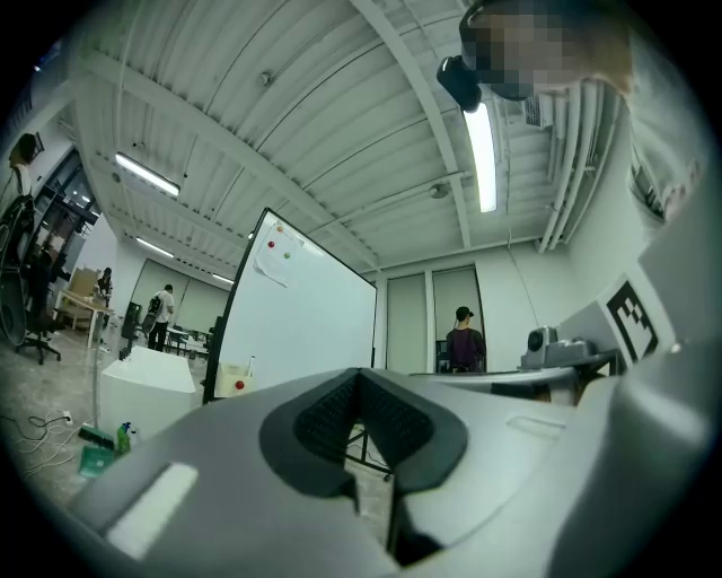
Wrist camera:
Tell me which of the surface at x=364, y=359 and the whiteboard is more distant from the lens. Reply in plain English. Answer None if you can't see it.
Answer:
That's the surface at x=364, y=359.
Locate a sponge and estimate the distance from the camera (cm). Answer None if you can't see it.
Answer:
None
